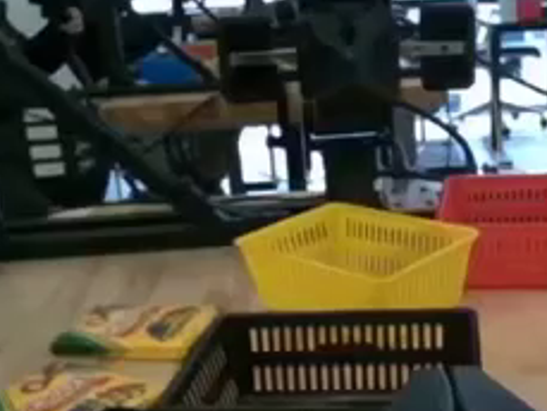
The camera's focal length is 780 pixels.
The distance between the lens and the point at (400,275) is 49 centimetres.
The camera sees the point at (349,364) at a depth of 46 centimetres.
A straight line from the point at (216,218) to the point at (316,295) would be 25 centimetres long.
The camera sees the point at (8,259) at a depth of 79 centimetres.
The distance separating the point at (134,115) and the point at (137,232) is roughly 99 centimetres.
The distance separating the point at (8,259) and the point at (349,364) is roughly 45 centimetres.
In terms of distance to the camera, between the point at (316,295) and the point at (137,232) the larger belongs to the point at (137,232).
